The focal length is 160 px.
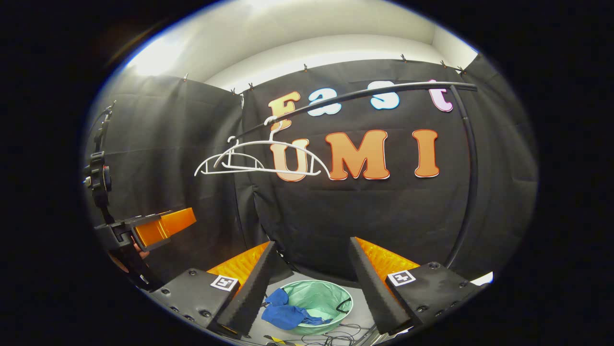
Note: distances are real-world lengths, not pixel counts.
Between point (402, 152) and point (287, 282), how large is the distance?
1483 mm

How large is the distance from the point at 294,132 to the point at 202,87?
0.974 metres

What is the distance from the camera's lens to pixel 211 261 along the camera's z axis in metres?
0.826

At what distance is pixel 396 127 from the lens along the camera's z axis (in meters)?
0.781

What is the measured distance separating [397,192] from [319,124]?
2.353 ft

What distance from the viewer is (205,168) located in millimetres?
936

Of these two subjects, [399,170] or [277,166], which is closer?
[399,170]

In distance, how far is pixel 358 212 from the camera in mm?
921

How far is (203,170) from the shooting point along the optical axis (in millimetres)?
925

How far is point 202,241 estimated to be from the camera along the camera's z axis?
2.712 ft

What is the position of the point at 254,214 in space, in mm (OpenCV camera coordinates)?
(-472, 378, 1261)

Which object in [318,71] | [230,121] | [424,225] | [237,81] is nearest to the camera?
[424,225]

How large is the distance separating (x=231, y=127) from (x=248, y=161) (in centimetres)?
39.5

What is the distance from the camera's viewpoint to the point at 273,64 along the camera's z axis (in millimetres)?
1329

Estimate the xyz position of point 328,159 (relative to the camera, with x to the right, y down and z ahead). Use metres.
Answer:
(0.130, -0.128, 0.983)

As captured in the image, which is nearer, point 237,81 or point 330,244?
point 330,244

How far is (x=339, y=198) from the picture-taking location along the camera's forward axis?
977mm

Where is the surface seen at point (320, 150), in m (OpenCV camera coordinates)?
(0.079, -0.200, 1.003)

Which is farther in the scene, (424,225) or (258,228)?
(258,228)

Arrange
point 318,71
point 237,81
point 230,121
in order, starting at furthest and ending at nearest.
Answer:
point 237,81 → point 230,121 → point 318,71

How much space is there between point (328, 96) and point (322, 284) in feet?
4.587

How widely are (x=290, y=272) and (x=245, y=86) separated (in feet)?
7.385

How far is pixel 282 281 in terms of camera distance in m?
1.080
